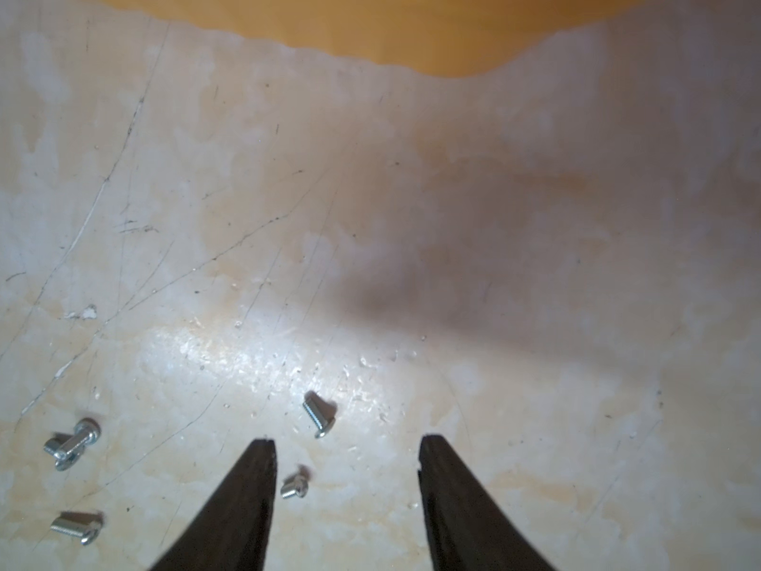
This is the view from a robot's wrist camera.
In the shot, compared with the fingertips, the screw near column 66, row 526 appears lower.
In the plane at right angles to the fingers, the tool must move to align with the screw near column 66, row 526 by 14.2 centimetres to the left and 8.9 centimetres down.
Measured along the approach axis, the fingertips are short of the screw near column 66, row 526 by 3.0 centimetres.
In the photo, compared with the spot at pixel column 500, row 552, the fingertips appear higher.
